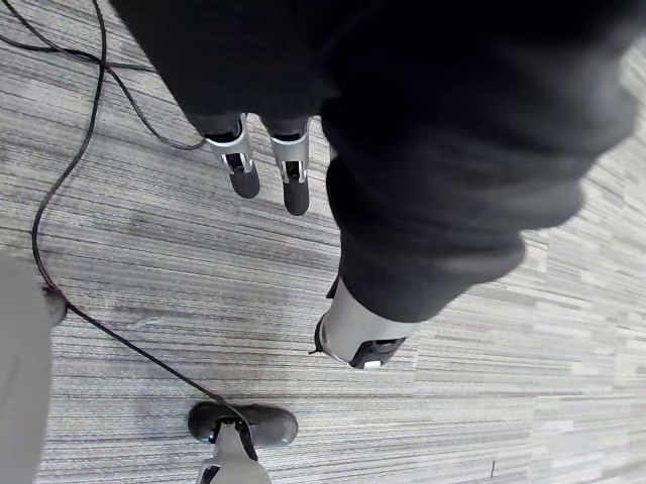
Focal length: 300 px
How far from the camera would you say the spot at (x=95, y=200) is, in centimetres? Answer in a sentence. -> The camera sees the spot at (x=95, y=200) at a depth of 49.2 cm.
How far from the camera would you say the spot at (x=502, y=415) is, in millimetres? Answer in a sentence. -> From where the picture was taken, the spot at (x=502, y=415) is about 885 mm away.
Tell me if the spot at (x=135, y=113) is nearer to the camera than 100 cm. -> Yes.
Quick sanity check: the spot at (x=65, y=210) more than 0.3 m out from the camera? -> Yes.
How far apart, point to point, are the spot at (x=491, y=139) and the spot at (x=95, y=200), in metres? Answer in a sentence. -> The actual distance between the spot at (x=491, y=139) and the spot at (x=95, y=200) is close to 0.596 m.
